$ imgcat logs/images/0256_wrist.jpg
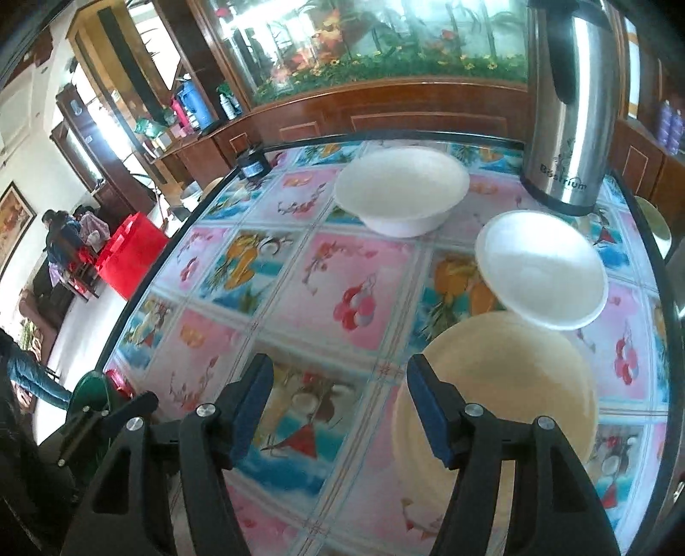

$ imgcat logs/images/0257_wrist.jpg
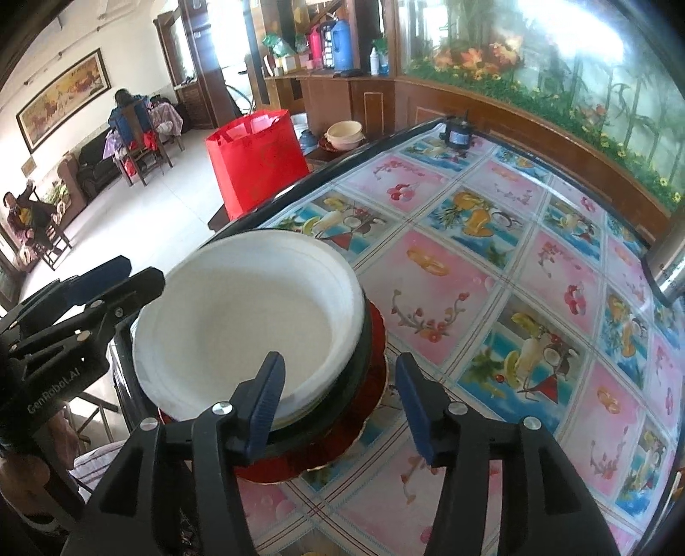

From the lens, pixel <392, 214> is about 13 inches away.
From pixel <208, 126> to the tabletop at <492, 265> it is 162 inches.
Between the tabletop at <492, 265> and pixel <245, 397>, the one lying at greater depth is the tabletop at <492, 265>.
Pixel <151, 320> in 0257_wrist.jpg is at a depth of 6 inches.
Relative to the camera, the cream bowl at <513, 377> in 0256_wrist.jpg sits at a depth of 7 inches.
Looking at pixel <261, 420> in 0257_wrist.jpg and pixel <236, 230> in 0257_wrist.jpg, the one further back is pixel <236, 230> in 0257_wrist.jpg.
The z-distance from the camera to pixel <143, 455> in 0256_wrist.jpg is 2 inches.
